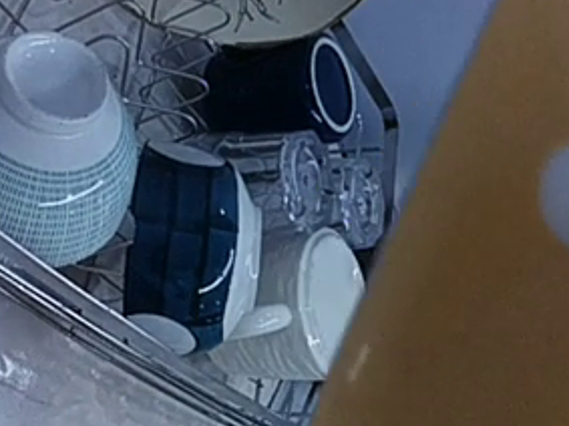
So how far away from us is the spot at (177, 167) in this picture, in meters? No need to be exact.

about 0.34 m

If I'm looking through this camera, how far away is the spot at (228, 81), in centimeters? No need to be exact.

about 51 cm

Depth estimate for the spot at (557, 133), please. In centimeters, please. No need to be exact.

about 6 cm

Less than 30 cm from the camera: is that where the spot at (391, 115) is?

no

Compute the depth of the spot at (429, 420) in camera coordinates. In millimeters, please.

about 63 mm

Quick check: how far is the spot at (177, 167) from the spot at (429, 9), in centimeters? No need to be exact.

about 49 cm

